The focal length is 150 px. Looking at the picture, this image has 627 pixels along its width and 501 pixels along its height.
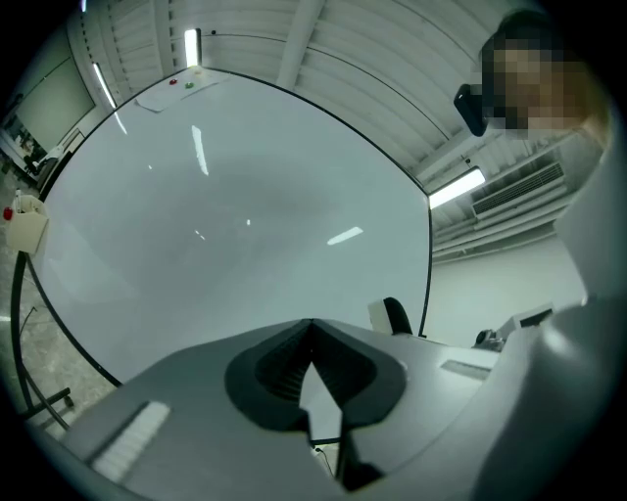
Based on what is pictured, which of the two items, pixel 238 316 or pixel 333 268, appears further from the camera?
pixel 333 268

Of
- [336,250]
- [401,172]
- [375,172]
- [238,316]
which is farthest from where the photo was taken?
[401,172]

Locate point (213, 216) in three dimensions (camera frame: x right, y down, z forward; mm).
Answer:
(-159, -53, 204)

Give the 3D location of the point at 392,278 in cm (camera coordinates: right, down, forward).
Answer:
(18.6, 6.7, 32.3)

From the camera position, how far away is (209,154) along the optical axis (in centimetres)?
21.8

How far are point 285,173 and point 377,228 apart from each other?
0.240 metres

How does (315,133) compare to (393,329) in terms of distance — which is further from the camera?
(315,133)

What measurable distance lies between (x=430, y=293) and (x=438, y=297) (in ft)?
0.561

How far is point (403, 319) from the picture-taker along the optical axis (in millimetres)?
135

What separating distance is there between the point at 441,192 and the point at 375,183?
4.634 feet

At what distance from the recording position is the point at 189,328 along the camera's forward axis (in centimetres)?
15.9

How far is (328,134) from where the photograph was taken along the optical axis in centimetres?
34.9

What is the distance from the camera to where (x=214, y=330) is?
0.172 m

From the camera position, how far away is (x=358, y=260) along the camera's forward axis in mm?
292

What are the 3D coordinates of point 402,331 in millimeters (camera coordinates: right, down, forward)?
(91, 84, 128)

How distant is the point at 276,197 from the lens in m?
0.253

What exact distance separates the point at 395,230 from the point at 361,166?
0.648ft

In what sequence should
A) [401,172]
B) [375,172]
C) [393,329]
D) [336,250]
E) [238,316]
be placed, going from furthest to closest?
[401,172] > [375,172] > [336,250] > [238,316] > [393,329]

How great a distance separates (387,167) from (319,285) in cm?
44.1

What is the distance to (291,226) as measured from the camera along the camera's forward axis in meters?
0.252

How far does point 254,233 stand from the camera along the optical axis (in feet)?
0.740

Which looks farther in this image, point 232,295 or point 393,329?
point 232,295

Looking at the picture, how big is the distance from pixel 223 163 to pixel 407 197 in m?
0.518
